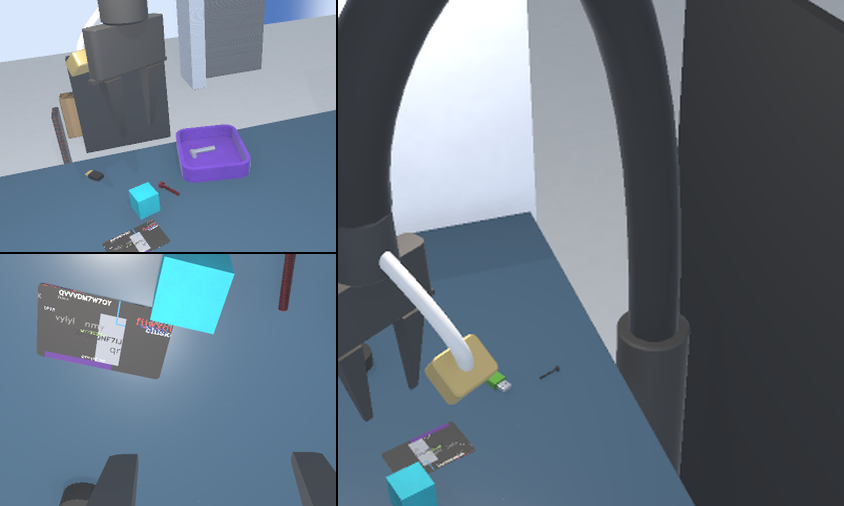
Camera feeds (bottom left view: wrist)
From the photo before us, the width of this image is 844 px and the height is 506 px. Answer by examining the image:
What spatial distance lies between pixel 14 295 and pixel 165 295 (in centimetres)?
10.3

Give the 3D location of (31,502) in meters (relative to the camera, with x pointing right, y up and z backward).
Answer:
(-0.131, -0.117, -0.373)

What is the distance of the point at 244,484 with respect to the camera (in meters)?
0.345

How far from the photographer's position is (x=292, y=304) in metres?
0.239

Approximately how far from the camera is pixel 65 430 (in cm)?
31.3

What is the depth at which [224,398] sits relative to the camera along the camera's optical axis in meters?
0.287

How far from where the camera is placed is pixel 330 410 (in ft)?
0.950

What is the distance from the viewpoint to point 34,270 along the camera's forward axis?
0.764 feet

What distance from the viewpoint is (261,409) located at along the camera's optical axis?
0.956 feet

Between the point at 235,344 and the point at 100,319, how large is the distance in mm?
90

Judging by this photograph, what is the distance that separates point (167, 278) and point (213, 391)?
11.1 cm

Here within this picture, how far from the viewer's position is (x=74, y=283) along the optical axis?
0.777 ft

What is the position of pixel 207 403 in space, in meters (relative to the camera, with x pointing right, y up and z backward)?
(0.030, -0.018, -0.290)

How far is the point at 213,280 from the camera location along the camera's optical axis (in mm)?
195

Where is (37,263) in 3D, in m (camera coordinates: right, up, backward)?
(-0.077, 0.069, -0.230)
